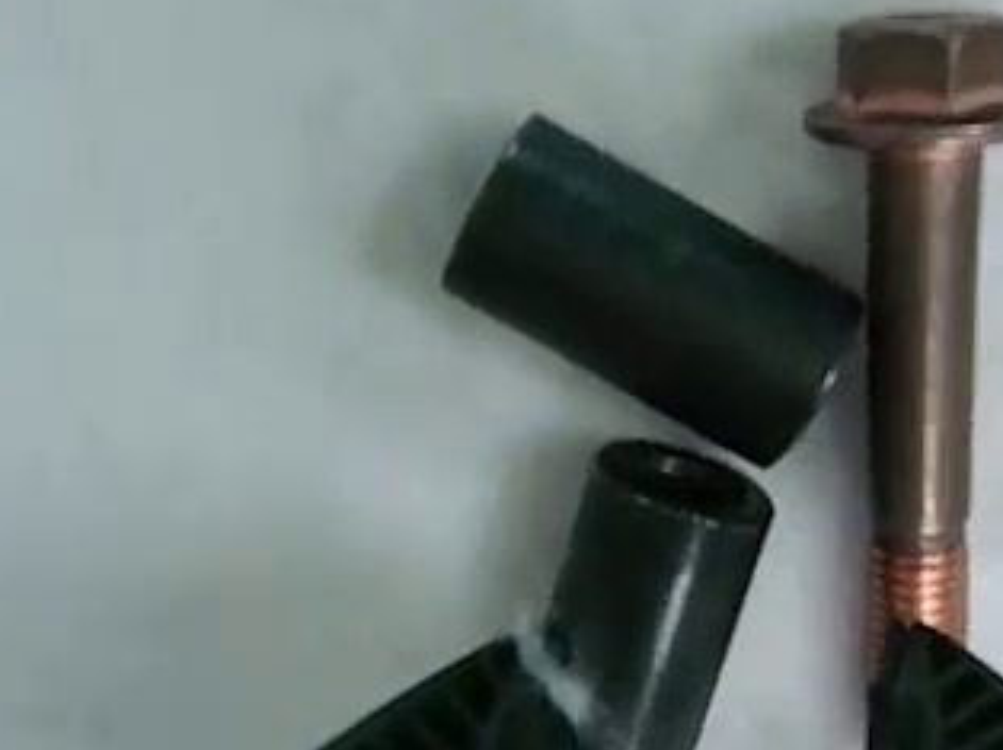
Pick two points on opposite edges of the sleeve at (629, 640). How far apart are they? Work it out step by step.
Real span ≈ 1.8 cm
Opposite edges: (546, 613), (719, 671)
Span in the image = sqrt((719 - 546)^2 + (671 - 613)^2) = 182 px
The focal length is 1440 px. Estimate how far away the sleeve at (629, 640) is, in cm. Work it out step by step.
Distance = focal length * real span / span in the image = 1440 * 1.8 / 182 = 14.2 cm
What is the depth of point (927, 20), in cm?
12.7
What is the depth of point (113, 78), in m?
0.140
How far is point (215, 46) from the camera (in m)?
0.138
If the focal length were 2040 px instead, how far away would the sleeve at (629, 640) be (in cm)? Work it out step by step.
Distance = focal length * real span / span in the image = 2040 * 1.8 / 182 = 20.2 cm
